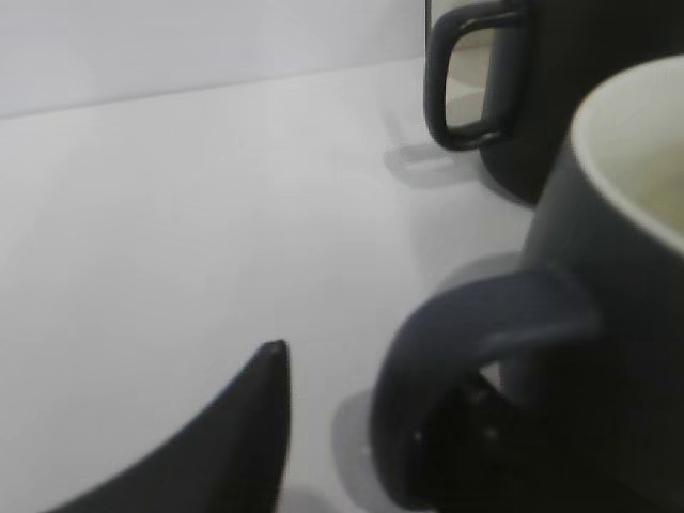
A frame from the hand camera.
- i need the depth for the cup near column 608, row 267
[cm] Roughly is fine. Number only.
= 8
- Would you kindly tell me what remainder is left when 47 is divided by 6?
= The remainder is 5, since 6 times 7 is 42.
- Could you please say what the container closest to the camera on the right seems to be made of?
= Glazed ceramic, it seems
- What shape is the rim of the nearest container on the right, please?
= Round
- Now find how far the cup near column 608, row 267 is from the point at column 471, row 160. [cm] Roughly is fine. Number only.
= 16
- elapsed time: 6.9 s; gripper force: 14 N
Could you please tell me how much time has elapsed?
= 6.9 s
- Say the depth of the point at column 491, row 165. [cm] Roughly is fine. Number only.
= 22
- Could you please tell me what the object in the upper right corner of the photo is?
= A dark mug
